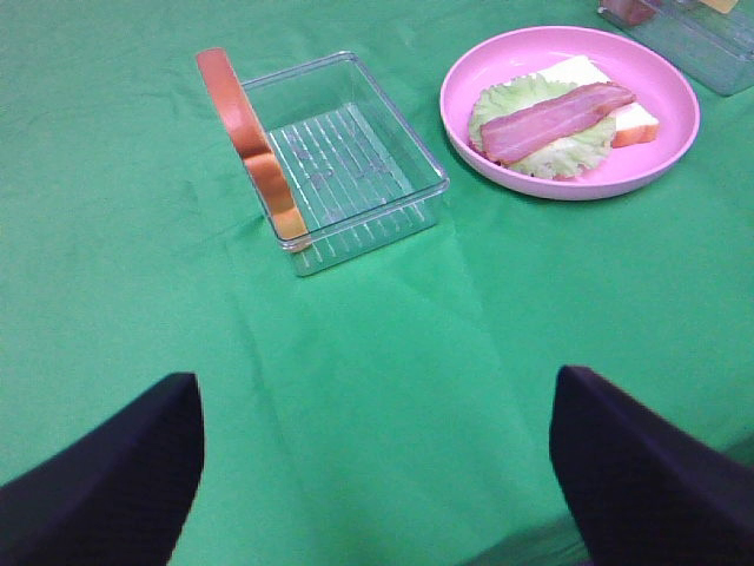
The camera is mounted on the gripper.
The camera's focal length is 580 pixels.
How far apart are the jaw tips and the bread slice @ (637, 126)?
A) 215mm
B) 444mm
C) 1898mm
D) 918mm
B) 444mm
